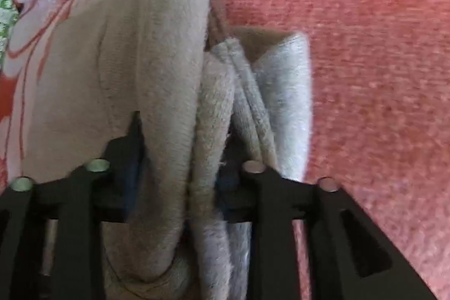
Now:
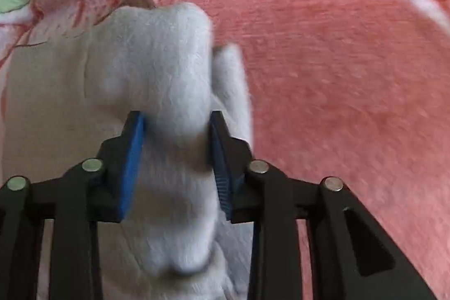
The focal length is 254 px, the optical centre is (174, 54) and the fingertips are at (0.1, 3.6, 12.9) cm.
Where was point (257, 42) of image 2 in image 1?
[331, 35]
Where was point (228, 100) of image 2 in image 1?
[283, 107]
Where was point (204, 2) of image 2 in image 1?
out of view
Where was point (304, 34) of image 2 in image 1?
[388, 33]
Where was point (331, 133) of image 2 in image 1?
[404, 169]
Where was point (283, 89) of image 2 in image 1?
[356, 102]
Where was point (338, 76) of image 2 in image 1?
[421, 95]
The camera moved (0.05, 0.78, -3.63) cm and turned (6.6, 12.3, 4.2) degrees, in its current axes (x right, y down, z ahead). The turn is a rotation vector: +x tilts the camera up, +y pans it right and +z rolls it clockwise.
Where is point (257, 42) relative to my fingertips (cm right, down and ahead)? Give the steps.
Same point in image 1: (331, 35)
Lens distortion: too large to triangulate
Depth by eye ≈ 17.4 cm
Right of the camera ≈ 5.9 cm
Down from the camera ≈ -0.9 cm
From the fingertips = (right, down, depth) − fingertips = (5.9, -0.9, 17.4) − (0.1, 3.6, 12.9) = (5.8, -4.5, 4.5) cm
If I closed now, would that point be between the fingertips? no
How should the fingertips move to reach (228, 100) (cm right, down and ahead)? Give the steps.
Same point in image 1: (283, 107)
Lens distortion: too large to triangulate
Depth by eye ≈ 14.2 cm
Right of the camera = (x − centre x) × depth / focal length = (228 − 174) × 14.2 / 254 = 3.0 cm
Down from the camera = (y − centre y) × depth / focal length = (100 − 54) × 14.2 / 254 = 2.6 cm
From the fingertips = (right, down, depth) − fingertips = (3.0, 2.6, 14.2) − (0.1, 3.6, 12.9) = (2.9, -1.0, 1.3) cm
If I closed now, would that point be between the fingertips? maybe
